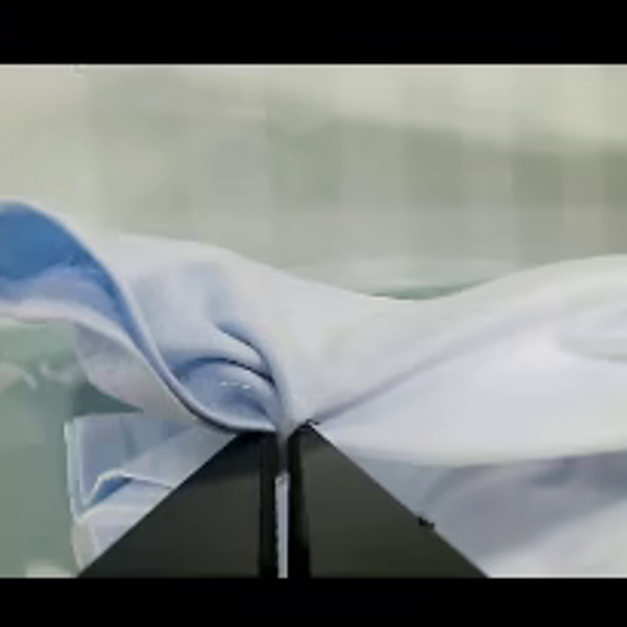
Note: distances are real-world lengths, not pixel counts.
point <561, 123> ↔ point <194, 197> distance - 9.5 inches.
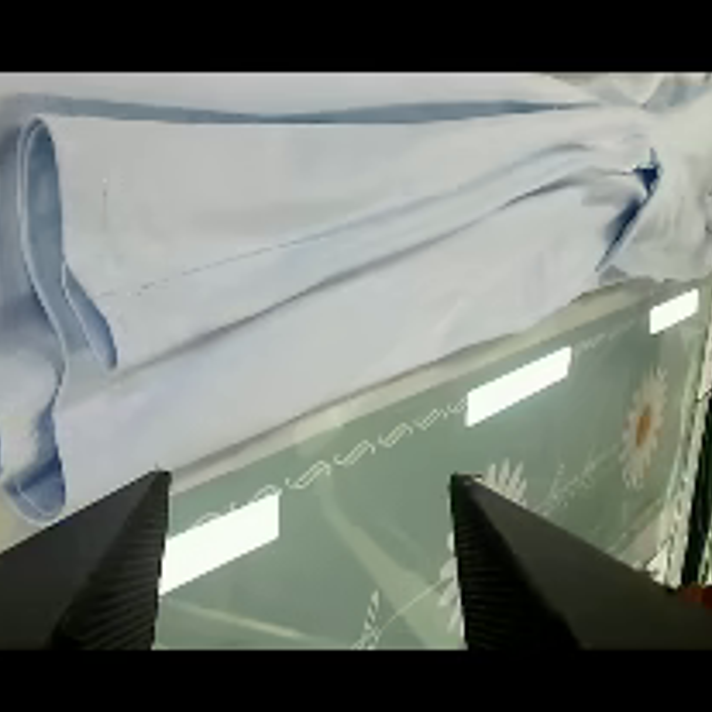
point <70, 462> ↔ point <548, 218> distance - 14.1 inches.
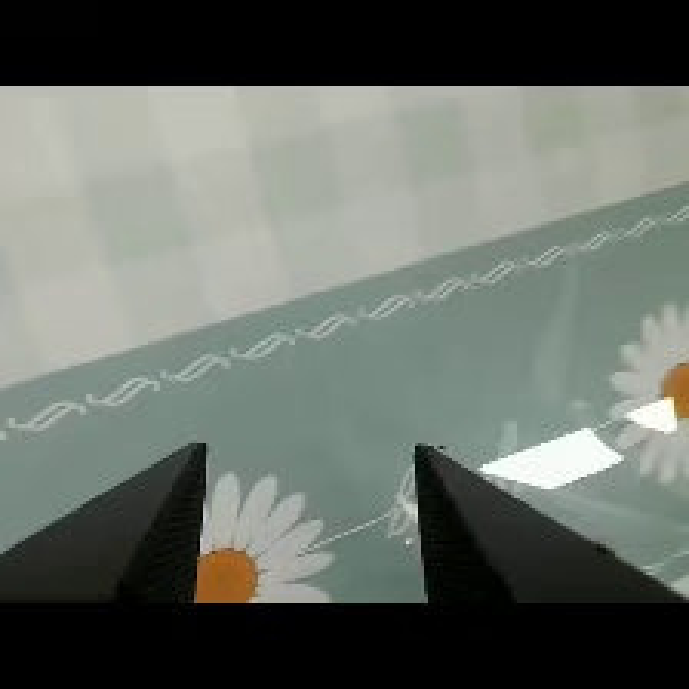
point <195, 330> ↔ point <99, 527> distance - 10.3 inches.
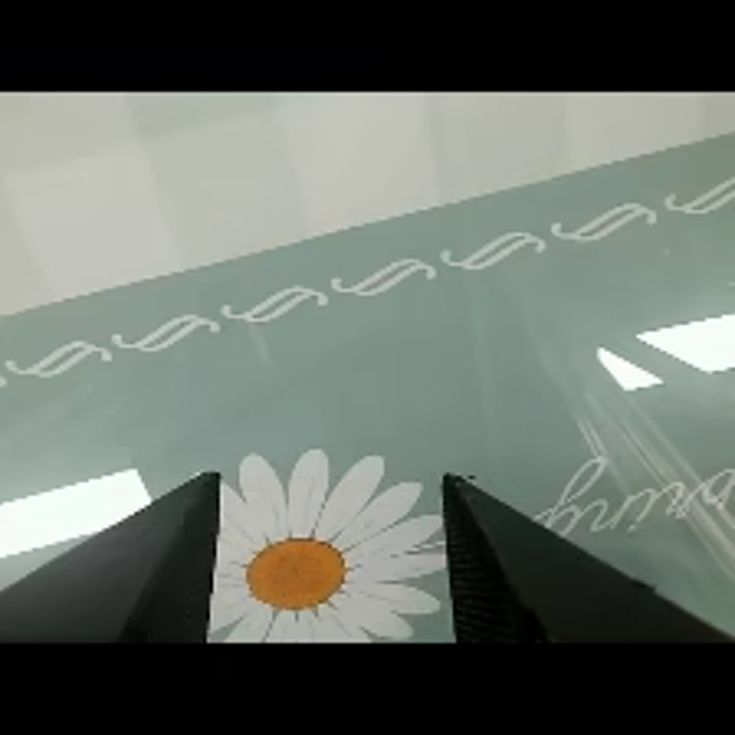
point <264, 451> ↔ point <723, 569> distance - 7.9 inches.
